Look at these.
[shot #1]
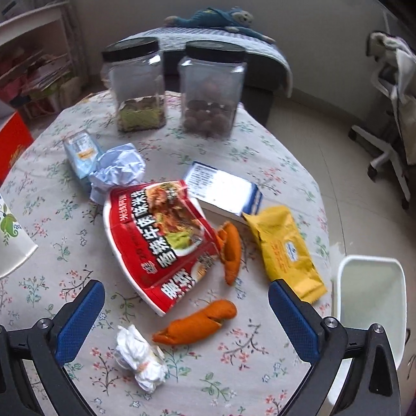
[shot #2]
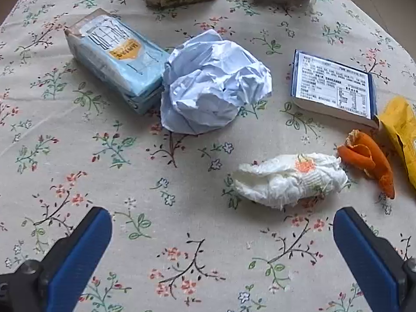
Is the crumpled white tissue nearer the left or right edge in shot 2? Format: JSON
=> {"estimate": "right"}
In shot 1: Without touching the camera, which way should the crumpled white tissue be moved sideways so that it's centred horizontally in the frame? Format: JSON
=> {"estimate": "right"}
